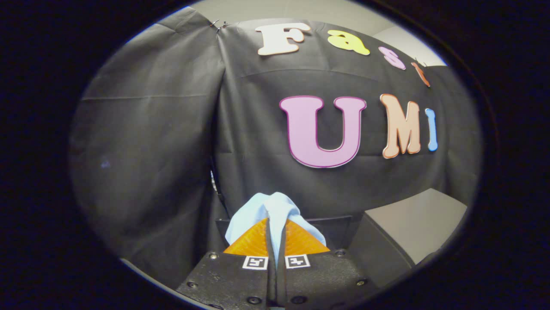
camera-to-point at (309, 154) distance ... 51.1 centimetres
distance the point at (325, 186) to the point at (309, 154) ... 16.7 centimetres
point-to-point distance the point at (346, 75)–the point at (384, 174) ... 50.3 centimetres
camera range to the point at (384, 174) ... 49.6 centimetres
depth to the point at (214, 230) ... 43.6 centimetres
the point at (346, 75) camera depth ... 40.8 centimetres
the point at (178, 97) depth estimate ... 27.3 centimetres
